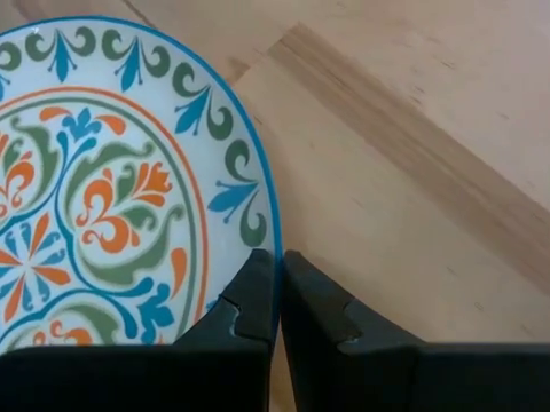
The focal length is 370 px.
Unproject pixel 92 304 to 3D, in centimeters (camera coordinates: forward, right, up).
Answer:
(12.9, -6.5, -3.5)

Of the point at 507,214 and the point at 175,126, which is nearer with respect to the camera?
the point at 507,214

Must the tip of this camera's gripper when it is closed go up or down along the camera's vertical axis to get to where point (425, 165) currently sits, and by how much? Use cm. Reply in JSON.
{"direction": "up", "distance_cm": 3.0}

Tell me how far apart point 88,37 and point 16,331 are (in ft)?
0.392

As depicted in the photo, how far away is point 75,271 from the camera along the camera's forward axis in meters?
0.134

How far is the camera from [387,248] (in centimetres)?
11.5

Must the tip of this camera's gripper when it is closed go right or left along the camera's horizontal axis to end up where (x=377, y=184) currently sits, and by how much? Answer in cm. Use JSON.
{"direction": "right", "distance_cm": 2.8}

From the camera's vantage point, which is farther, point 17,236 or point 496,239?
point 17,236

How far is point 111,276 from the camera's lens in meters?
0.131

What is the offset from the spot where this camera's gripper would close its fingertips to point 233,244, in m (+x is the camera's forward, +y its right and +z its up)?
(0.011, -0.018, 0.005)

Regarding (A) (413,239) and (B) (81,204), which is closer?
(A) (413,239)

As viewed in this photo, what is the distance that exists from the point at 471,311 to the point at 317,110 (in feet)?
0.256

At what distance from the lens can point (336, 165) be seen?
12.4 centimetres

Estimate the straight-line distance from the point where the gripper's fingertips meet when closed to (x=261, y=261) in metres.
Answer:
0.016

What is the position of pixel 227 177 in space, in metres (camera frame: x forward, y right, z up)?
(0.125, -0.016, 0.009)

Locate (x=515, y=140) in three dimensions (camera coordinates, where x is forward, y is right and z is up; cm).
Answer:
(11.3, 7.1, 1.9)

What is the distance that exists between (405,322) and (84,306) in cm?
10.8

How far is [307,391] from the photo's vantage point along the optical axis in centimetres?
7.6

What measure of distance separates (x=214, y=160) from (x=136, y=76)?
5.1cm

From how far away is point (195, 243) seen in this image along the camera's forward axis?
125 millimetres

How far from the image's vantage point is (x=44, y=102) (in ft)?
0.506

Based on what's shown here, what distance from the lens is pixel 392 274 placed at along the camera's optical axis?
11.3 cm

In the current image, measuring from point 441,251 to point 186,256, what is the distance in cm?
8.0

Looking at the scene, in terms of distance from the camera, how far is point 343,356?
0.184 feet

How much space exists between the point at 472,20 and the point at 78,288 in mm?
165
